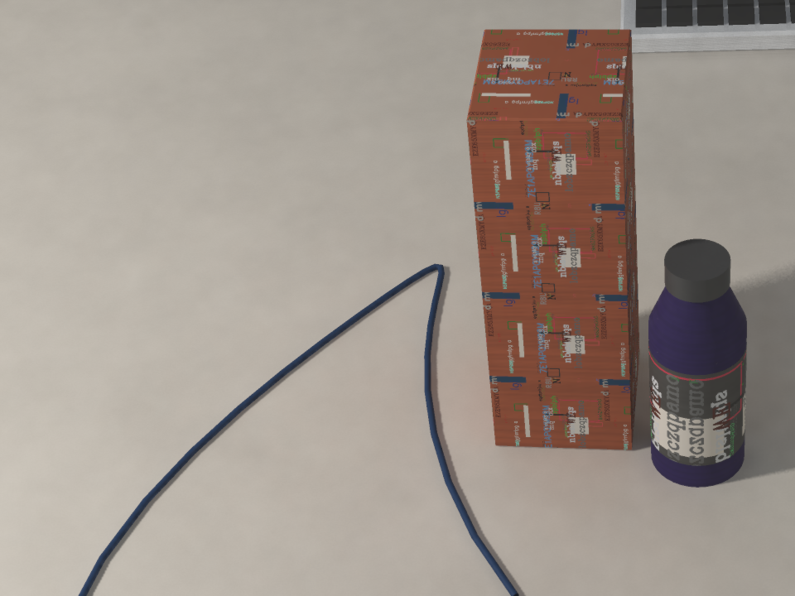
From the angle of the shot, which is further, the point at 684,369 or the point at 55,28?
the point at 55,28

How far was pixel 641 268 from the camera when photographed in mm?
1150

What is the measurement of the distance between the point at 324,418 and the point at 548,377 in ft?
0.428

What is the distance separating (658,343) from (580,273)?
0.161 feet

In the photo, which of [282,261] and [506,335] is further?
[282,261]

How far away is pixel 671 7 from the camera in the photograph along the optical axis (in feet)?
4.311

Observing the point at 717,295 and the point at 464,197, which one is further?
the point at 464,197

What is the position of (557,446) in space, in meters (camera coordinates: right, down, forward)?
(0.080, 0.074, 1.050)

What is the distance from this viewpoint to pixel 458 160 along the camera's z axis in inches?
48.83

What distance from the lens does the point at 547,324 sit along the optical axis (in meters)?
0.997

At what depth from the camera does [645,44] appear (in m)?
1.300

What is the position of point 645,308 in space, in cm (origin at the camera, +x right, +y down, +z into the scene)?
(13.3, 0.6, 112.5)

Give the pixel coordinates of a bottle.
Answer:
[697, 368]

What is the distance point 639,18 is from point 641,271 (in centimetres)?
22.5

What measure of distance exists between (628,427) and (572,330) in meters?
0.068

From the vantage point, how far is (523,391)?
102.8cm

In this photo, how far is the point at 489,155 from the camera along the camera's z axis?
93.6 cm

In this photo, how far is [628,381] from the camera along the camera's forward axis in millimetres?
1014
